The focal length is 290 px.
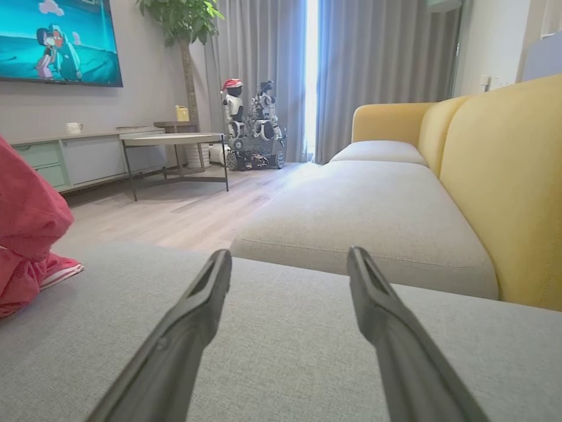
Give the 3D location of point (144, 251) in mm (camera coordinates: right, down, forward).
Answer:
(-245, 73, 516)

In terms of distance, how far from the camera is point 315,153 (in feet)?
12.566

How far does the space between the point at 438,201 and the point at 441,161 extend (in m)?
0.749

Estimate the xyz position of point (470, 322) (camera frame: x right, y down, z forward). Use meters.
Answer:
(0.205, 0.120, 0.297)

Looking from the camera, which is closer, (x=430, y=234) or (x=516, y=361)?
(x=516, y=361)

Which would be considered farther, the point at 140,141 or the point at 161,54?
the point at 161,54

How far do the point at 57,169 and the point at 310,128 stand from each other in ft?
9.004

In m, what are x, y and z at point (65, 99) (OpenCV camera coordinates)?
(-1.690, -0.874, 2.306)

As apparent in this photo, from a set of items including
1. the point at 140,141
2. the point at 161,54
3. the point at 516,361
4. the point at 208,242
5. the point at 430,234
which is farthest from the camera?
the point at 161,54

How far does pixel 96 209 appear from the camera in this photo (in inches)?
81.62

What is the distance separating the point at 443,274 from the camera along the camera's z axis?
51.5 cm

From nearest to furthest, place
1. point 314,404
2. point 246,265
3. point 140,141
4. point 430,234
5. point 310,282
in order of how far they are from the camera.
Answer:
point 314,404, point 310,282, point 246,265, point 430,234, point 140,141

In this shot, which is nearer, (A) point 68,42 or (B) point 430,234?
(B) point 430,234

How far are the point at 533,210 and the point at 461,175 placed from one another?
21.37 inches

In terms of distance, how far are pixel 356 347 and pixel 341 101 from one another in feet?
12.029

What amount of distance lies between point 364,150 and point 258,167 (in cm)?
173.6

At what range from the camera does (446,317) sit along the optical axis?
0.305 m

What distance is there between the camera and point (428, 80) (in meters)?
3.201

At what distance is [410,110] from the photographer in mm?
2563

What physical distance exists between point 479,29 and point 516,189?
7.769 feet

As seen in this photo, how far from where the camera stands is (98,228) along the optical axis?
66.62 inches

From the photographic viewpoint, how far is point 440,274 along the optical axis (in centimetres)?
51.5

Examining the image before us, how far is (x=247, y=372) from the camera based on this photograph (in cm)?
23.8
